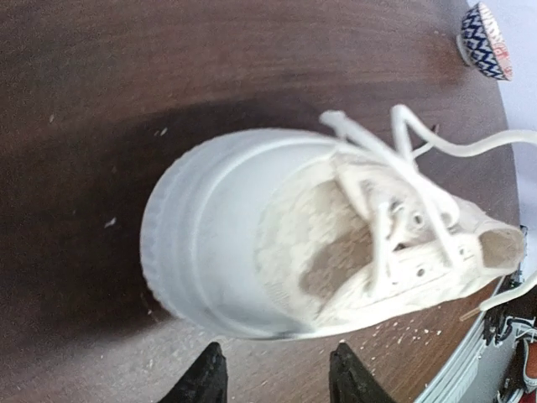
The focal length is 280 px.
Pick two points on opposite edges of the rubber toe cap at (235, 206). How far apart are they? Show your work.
Real span ≈ 7.4 cm
Edge pixels: (216, 332), (247, 131)
Span in pixels = sqrt((247 - 216)^2 + (332 - 131)^2) = 203 px
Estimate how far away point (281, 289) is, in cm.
9.7
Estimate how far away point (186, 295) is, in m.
0.08
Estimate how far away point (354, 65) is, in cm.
18.1
